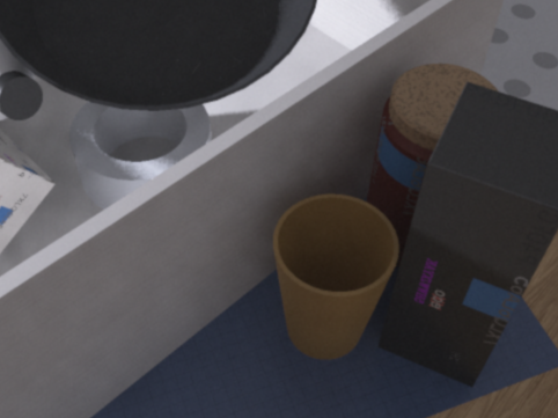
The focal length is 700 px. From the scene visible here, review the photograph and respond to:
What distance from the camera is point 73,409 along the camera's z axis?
0.46 m

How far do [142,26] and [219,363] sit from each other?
0.26 meters

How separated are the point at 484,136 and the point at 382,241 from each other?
11.6cm

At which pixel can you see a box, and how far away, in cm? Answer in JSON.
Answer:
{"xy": [481, 228], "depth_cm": 37.7}

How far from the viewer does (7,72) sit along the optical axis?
46.3 centimetres

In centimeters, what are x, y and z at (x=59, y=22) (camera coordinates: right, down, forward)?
(-16.3, -13.8, 52.5)

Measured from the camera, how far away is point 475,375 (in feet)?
1.59

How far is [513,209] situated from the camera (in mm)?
356

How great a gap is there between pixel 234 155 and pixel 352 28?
0.34 m

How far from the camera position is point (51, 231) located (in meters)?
0.57

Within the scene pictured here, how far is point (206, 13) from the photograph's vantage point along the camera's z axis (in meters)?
0.54

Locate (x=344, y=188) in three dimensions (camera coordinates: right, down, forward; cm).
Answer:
(5.2, -1.7, 56.1)

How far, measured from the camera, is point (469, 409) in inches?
51.79

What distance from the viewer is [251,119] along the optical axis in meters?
0.42

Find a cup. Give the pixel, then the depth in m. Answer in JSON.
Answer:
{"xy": [332, 262], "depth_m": 0.512}
